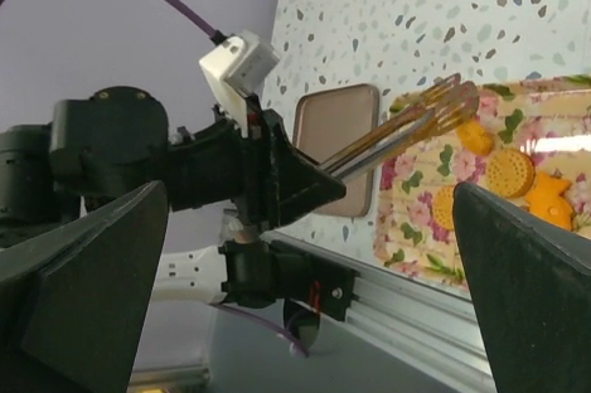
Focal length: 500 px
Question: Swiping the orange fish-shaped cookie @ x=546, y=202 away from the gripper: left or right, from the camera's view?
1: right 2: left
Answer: 1

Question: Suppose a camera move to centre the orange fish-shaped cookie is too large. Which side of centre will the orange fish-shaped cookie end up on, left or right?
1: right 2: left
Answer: 2

